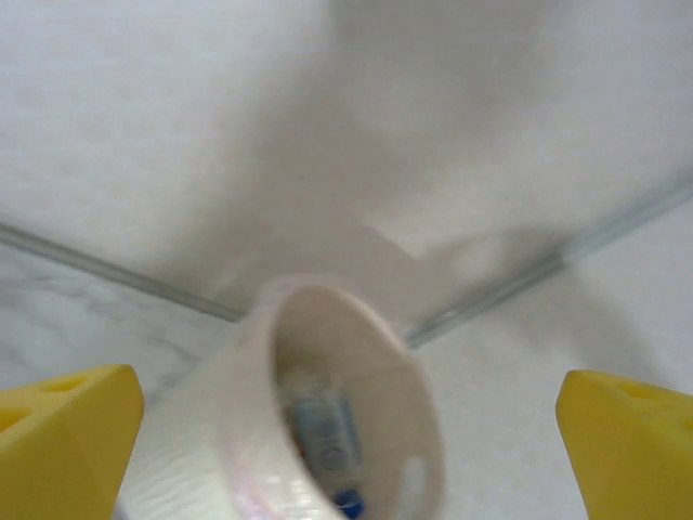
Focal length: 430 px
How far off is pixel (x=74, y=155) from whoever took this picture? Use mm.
About 493 millimetres.
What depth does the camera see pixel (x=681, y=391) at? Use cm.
It's roughly 65.3 centimetres from the lens.
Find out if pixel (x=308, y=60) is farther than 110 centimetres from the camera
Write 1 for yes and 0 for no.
0
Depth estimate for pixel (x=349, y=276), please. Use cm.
78.2 centimetres from the camera.
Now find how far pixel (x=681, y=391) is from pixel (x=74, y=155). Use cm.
About 91.8 centimetres.
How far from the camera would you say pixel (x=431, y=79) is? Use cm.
49.8 centimetres, roughly.
